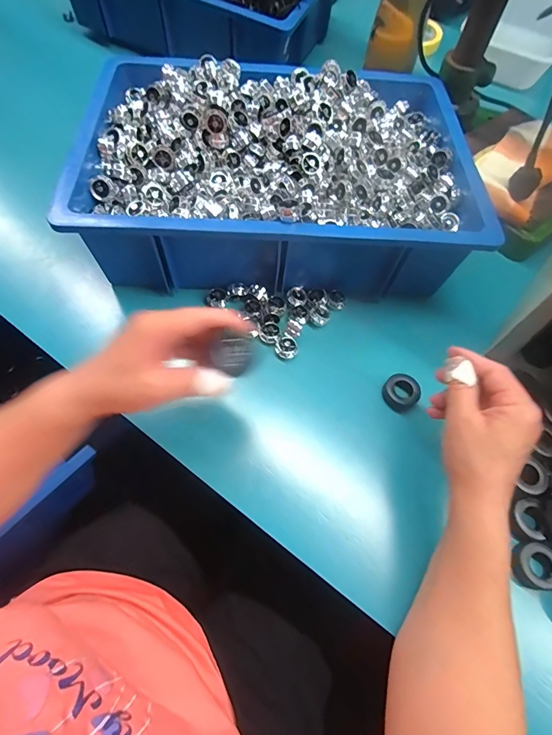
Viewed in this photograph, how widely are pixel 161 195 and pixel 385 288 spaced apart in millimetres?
282

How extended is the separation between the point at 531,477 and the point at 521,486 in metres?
0.020

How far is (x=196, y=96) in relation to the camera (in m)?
0.439

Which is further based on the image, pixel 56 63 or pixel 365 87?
pixel 56 63

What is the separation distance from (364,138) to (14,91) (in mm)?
974

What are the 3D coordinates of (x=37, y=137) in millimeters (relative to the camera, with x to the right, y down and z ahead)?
(-655, -633, 1016)

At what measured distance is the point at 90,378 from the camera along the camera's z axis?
0.283 metres

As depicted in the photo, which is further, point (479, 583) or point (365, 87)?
point (365, 87)

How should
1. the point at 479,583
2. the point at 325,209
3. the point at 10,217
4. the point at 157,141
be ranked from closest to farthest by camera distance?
the point at 479,583, the point at 325,209, the point at 157,141, the point at 10,217

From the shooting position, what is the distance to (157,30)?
0.650 metres

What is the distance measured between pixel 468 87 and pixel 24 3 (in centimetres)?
100.0

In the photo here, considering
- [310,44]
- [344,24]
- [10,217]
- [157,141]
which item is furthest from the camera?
[10,217]

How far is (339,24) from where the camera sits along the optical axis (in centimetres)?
84.2

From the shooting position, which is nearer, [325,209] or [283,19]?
[325,209]

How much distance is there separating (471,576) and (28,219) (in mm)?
1558

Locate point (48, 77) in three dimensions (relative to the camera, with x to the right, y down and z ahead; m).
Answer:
(-0.548, -0.699, 0.891)

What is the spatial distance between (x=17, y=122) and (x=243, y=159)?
2.997ft

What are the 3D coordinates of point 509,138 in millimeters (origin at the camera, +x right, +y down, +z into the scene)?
(340, -335, 540)

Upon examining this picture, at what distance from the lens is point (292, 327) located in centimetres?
41.7

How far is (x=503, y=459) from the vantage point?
0.270 meters

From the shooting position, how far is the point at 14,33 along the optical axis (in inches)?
32.89

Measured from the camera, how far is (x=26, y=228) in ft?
4.262

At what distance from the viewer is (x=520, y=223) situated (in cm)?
50.3
